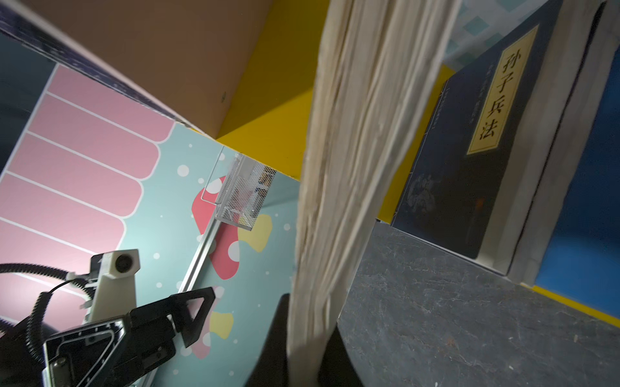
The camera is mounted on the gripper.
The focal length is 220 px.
What distance separates the spot at pixel (411, 277) from the camera? Roughly is fine. -> Around 428 mm
What distance separates the spot at pixel (219, 291) from the camera? Roughly is fine. -> Around 627 mm
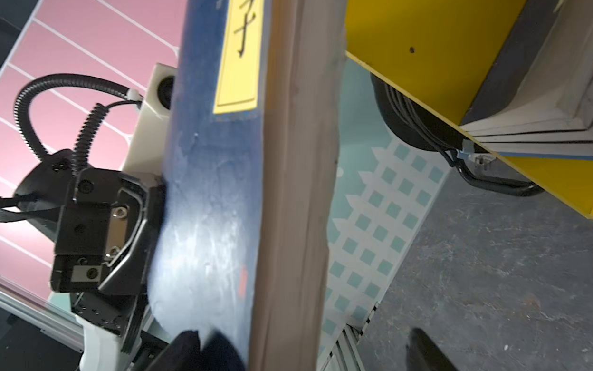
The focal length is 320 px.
What distance separates the spot at pixel (376, 247) from the camera? Roughly is fine. -> Around 766 mm
What distance separates the spot at pixel (558, 121) from the camera? Roughly is fine. -> Around 214 mm
